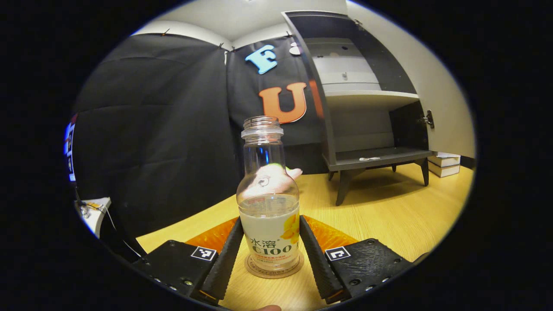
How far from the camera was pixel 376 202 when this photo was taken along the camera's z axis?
30.5 centimetres

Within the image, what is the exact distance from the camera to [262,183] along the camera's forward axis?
11.4 centimetres

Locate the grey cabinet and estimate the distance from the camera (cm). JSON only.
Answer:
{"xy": [367, 96], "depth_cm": 26.9}

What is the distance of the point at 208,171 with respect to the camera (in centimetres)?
72.5

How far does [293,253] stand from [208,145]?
2.499ft

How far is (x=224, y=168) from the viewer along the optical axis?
80.0 centimetres

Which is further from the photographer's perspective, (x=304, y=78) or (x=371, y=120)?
(x=304, y=78)

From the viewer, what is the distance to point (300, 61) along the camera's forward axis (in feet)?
2.298

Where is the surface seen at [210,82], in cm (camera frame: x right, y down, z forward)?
(-42.9, -55.2, 71.3)

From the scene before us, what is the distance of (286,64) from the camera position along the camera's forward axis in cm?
73.1

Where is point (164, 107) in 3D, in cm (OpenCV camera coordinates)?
(-59.4, -29.9, 51.3)

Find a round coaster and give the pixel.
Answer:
(271, 274)

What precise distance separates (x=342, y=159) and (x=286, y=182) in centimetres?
30.2

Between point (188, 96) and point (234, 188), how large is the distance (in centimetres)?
71.6

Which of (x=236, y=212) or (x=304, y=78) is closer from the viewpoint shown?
(x=236, y=212)

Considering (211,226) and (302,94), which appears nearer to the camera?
(211,226)

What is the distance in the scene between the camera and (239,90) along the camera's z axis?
2.701ft

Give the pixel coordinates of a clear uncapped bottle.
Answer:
[268,207]

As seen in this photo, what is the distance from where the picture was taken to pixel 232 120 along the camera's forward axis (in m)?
0.853

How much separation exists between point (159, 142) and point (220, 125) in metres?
0.400
